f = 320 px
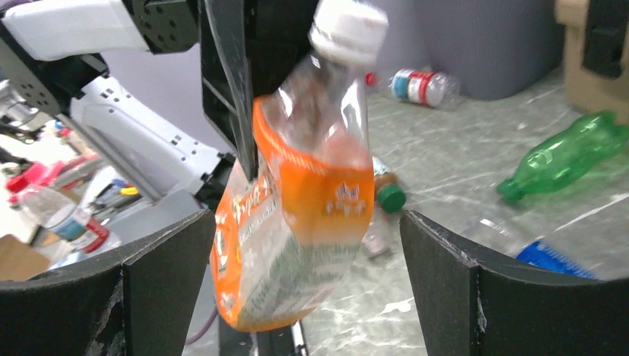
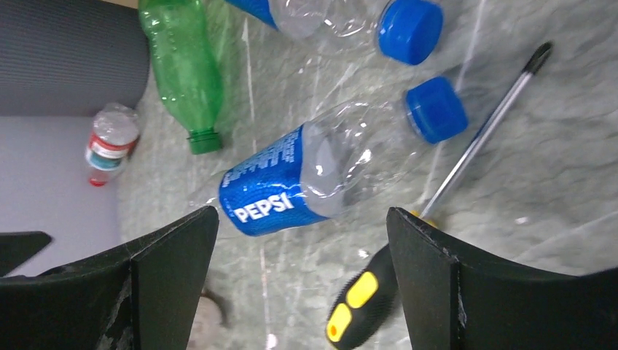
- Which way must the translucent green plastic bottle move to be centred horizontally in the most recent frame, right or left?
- Right
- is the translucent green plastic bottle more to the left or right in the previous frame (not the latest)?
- Right
